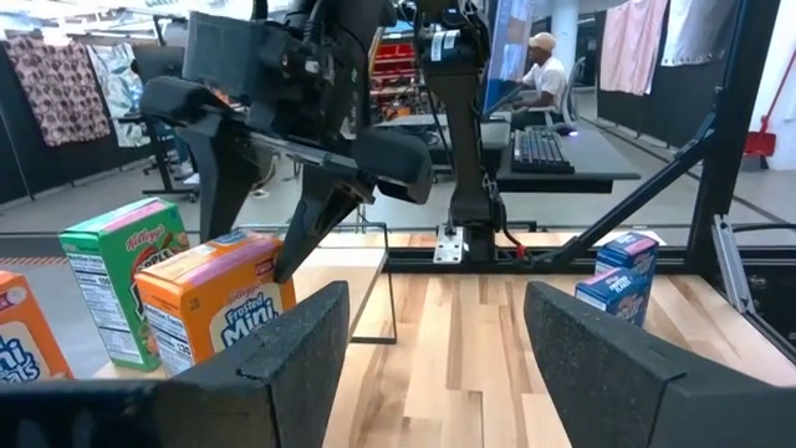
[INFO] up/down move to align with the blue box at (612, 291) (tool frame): Down: 153mm.
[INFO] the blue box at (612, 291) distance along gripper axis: 280mm.
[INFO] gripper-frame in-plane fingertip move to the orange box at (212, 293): Left: 115mm and down: 54mm.
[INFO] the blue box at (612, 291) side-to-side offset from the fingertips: Right: 212mm.
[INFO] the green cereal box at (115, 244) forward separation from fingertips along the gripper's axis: 171mm.
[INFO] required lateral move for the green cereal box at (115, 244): Left.
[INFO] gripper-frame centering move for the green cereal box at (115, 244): Left: 219mm and down: 55mm.
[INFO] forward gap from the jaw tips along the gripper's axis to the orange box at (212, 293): 98mm.
